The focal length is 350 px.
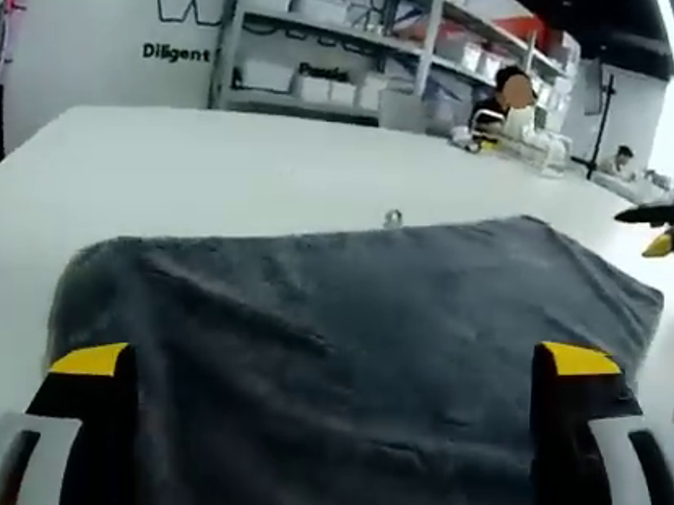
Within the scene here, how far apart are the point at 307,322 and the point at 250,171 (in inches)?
13.69

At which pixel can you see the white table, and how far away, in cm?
[213,159], 53.6 cm

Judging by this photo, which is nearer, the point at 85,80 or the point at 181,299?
the point at 181,299

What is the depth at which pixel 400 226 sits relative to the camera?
0.437 meters

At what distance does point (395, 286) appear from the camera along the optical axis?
303mm

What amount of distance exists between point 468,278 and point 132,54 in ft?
8.869

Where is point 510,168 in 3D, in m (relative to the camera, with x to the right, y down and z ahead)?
(0.643, -0.291, 1.125)

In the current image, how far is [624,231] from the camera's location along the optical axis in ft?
2.332

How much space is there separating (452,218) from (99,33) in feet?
8.743

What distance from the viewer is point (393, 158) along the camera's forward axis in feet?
2.693

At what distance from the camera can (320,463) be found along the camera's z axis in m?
0.145

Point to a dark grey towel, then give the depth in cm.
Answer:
(343, 346), 22.5 cm

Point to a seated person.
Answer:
[509,103]

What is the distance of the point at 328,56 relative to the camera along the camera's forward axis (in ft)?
8.891

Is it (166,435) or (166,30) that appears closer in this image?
(166,435)

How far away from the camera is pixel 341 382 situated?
0.645ft

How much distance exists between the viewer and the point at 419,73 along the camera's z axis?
8.197 feet

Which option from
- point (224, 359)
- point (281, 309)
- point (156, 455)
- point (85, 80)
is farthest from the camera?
point (85, 80)

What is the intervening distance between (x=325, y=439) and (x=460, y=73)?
367.8cm

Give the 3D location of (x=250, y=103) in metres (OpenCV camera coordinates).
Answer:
(-0.676, -1.150, 2.443)
